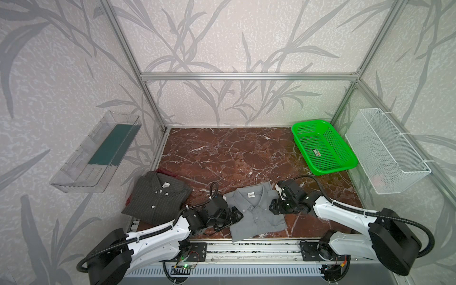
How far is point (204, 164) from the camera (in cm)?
105.5
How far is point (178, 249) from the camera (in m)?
0.62
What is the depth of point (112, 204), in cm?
79.5
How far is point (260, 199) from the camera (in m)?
0.85
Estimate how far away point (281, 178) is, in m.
0.99
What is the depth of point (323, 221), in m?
0.84
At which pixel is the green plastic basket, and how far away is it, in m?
(322, 150), 1.115 m
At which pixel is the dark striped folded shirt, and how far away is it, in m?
(156, 192), 0.872 m
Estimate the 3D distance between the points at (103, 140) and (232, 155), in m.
0.65
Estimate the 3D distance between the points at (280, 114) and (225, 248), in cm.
87.6
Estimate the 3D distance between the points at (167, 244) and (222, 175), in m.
0.46
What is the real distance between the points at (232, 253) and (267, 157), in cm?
54.8
